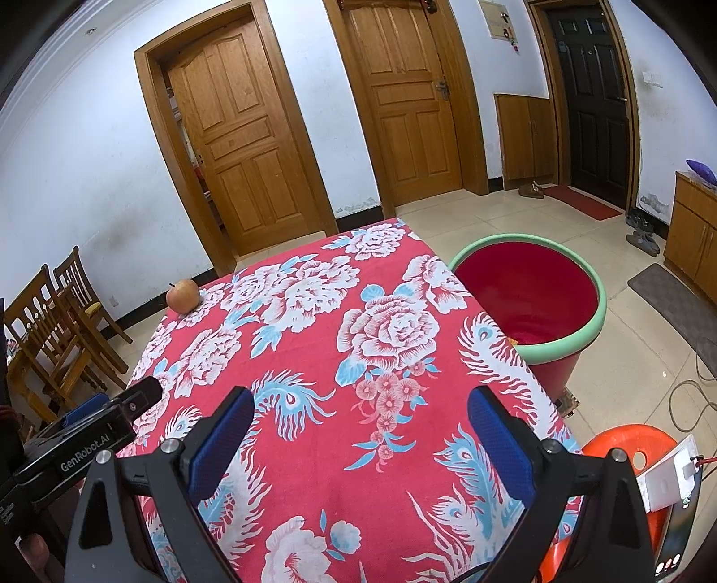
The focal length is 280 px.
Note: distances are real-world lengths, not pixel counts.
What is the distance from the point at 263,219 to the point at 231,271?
484 mm

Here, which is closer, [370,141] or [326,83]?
[326,83]

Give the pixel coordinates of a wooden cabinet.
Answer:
(693, 233)

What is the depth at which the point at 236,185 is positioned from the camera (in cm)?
183.9

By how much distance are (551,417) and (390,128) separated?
2192mm

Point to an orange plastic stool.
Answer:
[632,438]

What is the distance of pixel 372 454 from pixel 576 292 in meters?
0.379

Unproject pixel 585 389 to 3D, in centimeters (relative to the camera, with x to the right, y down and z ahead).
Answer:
(72.0, 24.7, 63.1)

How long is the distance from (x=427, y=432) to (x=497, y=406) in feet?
0.413

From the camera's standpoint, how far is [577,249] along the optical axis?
1.176 metres

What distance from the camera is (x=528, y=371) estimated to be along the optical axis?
209 mm

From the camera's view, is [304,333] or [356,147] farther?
[356,147]

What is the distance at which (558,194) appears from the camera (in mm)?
1784

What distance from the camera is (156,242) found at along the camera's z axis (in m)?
1.604

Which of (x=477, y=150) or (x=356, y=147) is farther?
(x=477, y=150)

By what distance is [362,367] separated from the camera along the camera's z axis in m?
0.268

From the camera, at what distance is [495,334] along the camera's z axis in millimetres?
252

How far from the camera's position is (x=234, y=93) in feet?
4.480

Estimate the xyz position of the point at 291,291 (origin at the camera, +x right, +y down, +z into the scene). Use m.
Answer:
(-0.104, -0.031, 0.415)
